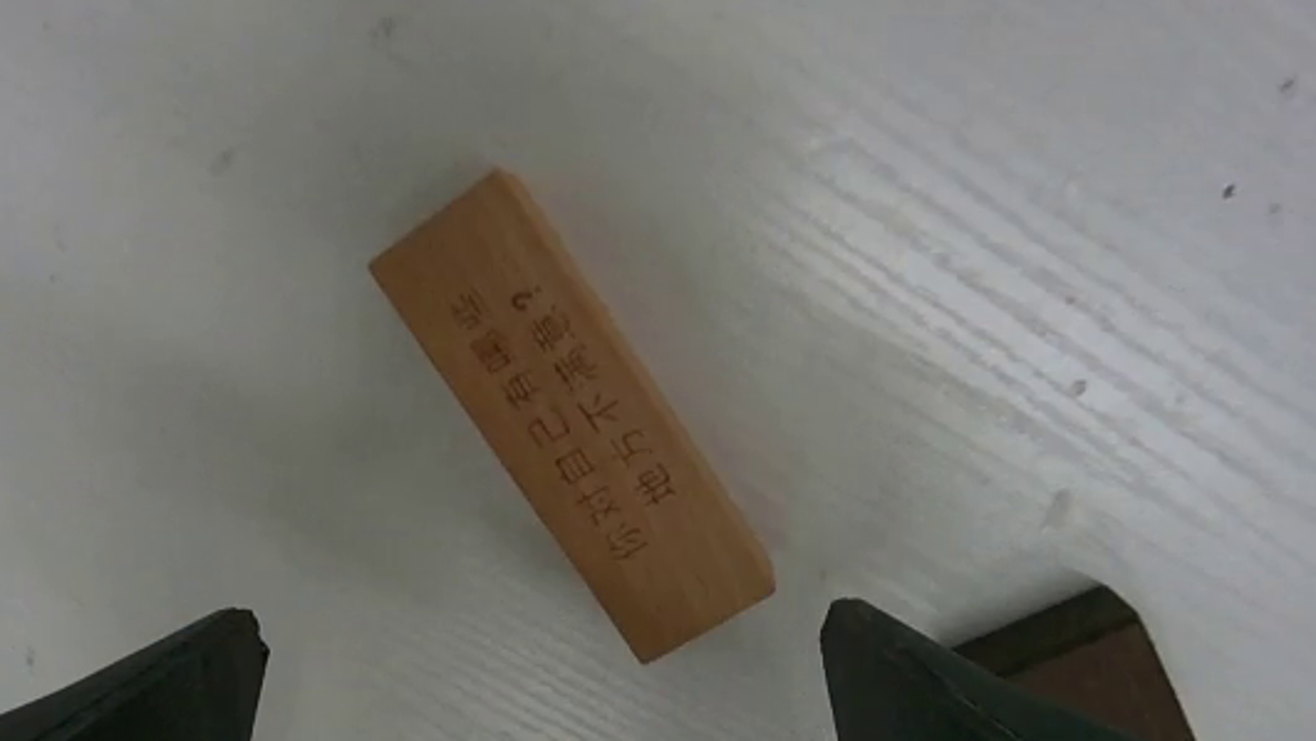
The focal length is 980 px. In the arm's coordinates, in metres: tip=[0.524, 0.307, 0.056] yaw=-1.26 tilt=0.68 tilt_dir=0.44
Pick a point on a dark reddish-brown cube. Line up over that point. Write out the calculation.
Dark reddish-brown cube: at (1079, 648)
Going straight down, the gripper lands at: (557, 587)
Offset right in the picture ~ 0.080 m
Offset up in the picture ~ -0.005 m
Picture right, in the arm's axes = (cos(yaw), sin(yaw)) = (cos(-1.26), sin(-1.26)) = (0.306, -0.952)
Picture up, in the arm's axes = (-sin(yaw), cos(yaw)) = (0.952, 0.306)
Move = offset right * picture right + offset up * picture up = 0.080 * (0.306, -0.952) + (-0.005) * (0.952, 0.306) = (0.020, -0.078) m
Goal = tip + move = (0.524, 0.307) + (0.020, -0.078) = (0.544, 0.229) m
Length of the move = sqrt(0.020**2 + (-0.078)**2) = 0.081 m
Already lined up (within 0.02 m)? 0.081 >= 0.02, so no
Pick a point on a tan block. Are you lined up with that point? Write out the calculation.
Tan block: at (571, 447)
Going straight down, the gripper lands at: (557, 587)
Offset right in the picture ~ 0.004 m
Offset up in the picture ~ 0.026 m
Picture right, in the arm's axes = (cos(yaw), sin(yaw)) = (cos(-1.26), sin(-1.26)) = (0.306, -0.952)
Picture up, in the arm's axes = (-sin(yaw), cos(yaw)) = (0.952, 0.306)
Move = offset right * picture right + offset up * picture up = 0.004 * (0.306, -0.952) + 0.026 * (0.952, 0.306) = (0.026, 0.004) m
Goal = tip + move = (0.524, 0.307) + (0.026, 0.004) = (0.550, 0.311) m
Length of the move = sqrt(0.026**2 + 0.004**2) = 0.026 m
Lined up (within 0.02 m)? 0.026 >= 0.02, so no
